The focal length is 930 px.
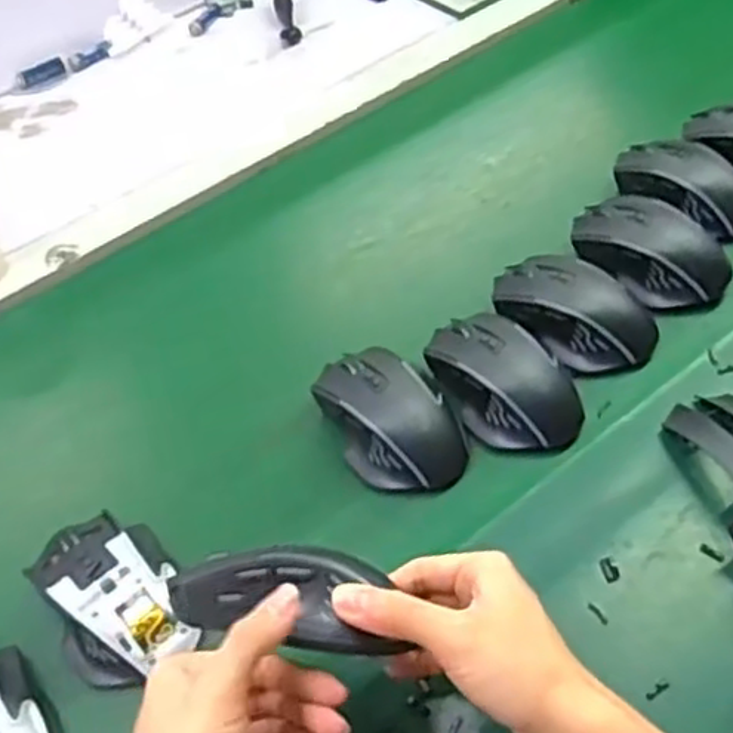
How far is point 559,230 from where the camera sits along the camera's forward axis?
69.4 centimetres

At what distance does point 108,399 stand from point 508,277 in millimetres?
298

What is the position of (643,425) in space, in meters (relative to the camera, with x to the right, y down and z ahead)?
(0.174, 0.037, 0.573)

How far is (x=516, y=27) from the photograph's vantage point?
92.0 cm

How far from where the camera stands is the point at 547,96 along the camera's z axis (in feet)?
2.80

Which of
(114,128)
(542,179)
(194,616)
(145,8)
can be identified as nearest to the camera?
(194,616)

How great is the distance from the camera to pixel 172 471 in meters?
0.62

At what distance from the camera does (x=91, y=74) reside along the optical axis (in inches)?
37.05

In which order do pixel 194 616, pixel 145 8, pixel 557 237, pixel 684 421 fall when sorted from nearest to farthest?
pixel 194 616
pixel 684 421
pixel 557 237
pixel 145 8

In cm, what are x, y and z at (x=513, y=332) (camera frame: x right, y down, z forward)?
(9.7, -2.2, 60.1)

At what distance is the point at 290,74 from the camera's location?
2.963ft

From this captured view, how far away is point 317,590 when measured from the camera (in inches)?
16.04

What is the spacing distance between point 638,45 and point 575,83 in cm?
8.3

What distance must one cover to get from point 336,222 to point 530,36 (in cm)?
32.3

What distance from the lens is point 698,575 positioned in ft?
1.65

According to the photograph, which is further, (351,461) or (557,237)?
(557,237)

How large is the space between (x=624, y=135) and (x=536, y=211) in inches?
5.71

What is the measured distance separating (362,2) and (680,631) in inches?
28.75

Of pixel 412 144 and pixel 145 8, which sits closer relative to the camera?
pixel 412 144

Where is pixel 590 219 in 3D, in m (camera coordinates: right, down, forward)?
(0.166, -0.108, 0.682)

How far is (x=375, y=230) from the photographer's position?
2.409 ft

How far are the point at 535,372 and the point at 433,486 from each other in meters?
0.10

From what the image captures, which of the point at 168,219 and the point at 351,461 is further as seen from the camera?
the point at 168,219
